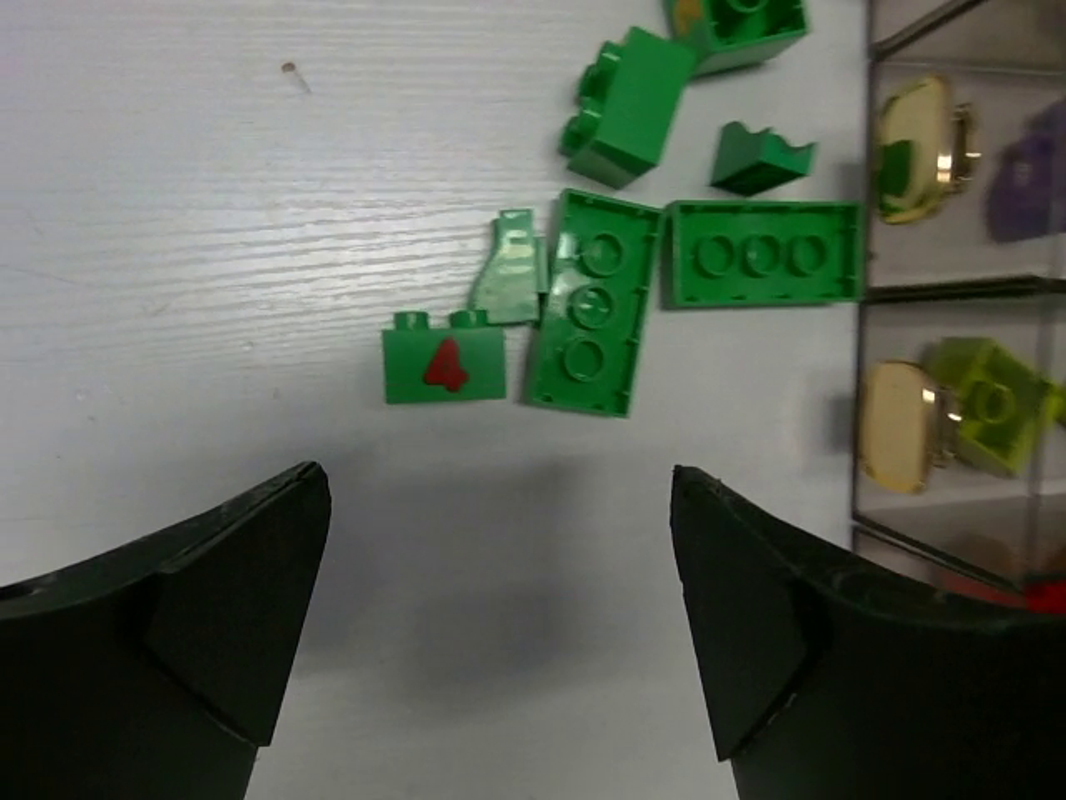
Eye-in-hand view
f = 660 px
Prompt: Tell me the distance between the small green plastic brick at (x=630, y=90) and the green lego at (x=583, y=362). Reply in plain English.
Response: The green lego at (x=583, y=362) lies at a distance from the small green plastic brick at (x=630, y=90) of about 3.0 inches.

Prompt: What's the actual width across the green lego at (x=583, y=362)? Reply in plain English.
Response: The physical width of the green lego at (x=583, y=362) comes out to 1.2 inches.

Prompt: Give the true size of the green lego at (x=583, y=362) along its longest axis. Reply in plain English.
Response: From one end to the other, the green lego at (x=583, y=362) is roughly 2.5 inches.

